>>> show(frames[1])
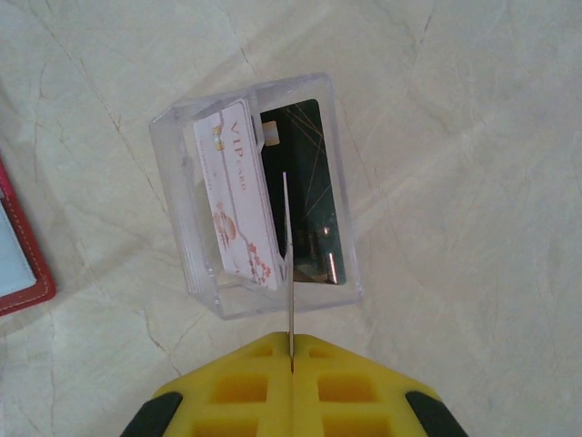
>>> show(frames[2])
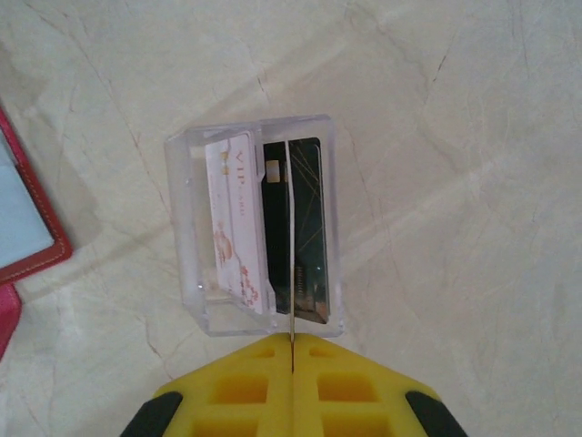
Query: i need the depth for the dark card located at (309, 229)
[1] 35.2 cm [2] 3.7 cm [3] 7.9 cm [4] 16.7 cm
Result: 4
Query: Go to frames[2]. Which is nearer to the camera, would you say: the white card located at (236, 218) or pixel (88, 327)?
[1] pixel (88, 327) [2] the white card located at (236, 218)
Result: 2
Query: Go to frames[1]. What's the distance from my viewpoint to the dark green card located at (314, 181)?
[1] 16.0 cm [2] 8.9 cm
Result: 1
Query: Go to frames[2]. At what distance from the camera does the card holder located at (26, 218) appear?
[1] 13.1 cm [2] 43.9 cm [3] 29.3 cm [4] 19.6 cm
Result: 4
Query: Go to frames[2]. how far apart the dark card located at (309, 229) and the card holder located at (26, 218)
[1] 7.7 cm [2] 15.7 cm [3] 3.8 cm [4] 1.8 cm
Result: 2
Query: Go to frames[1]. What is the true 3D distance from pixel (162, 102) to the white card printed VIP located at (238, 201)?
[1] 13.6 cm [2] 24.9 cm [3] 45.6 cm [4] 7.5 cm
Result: 4
